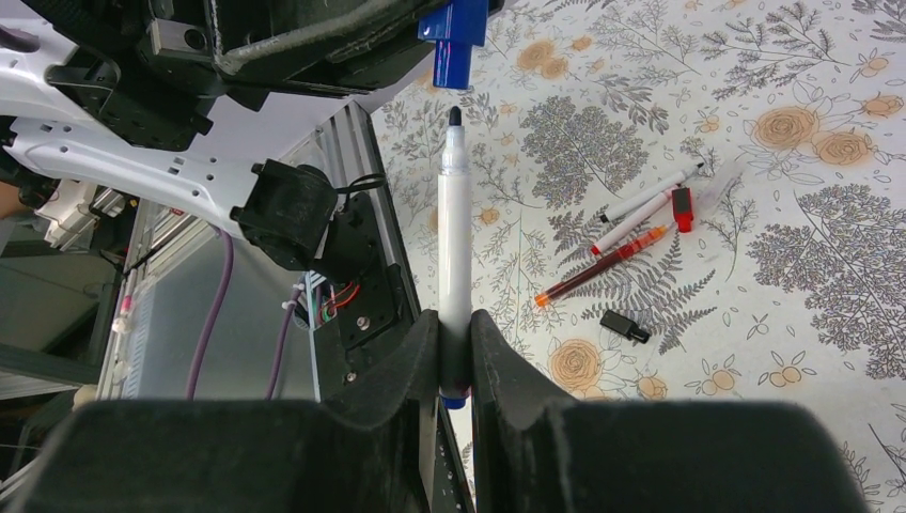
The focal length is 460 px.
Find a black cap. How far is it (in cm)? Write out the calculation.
Location: (624, 327)
Edge pixels: (602, 316), (648, 338)
Apparent size = √((648 - 602)² + (338 - 316)²) = 51 px
Real size ≈ 3.5 cm
Distance = focal length × real size / apparent size = 460 × 3.5 / 51 = 31.6 cm
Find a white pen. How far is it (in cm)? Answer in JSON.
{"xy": [453, 235], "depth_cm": 12.3}
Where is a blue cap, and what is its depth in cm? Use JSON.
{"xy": [457, 37], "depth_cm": 10.6}
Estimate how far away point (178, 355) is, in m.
0.65
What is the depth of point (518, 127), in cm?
49.2
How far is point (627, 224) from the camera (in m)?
0.37
